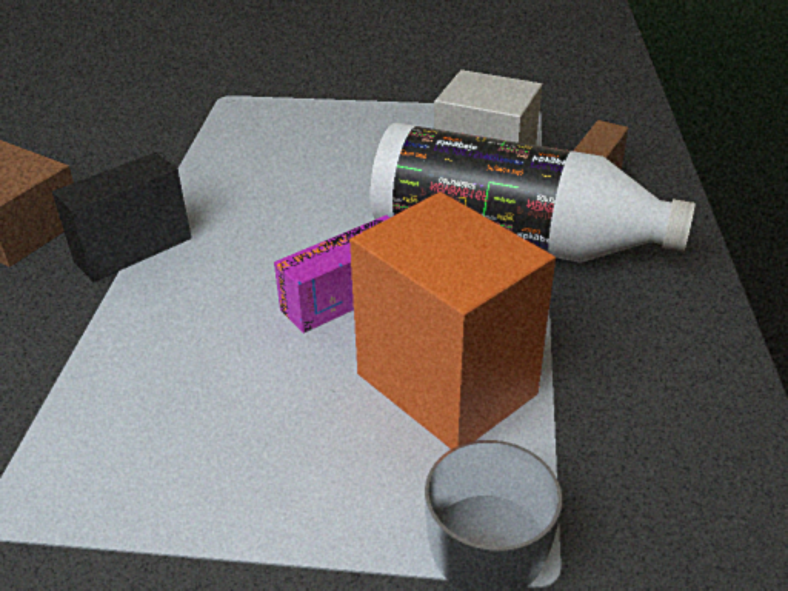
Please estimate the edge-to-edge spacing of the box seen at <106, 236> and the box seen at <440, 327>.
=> 17.4cm
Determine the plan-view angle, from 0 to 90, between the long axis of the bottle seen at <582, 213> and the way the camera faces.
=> 69°
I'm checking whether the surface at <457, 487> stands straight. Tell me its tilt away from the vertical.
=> 6°
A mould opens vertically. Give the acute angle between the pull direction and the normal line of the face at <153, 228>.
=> 90°
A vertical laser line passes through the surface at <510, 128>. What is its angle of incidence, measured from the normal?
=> 89°
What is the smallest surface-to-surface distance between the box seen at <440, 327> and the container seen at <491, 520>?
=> 2.5cm
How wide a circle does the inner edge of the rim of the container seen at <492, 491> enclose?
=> 5.5cm
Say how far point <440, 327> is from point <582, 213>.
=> 16.1cm
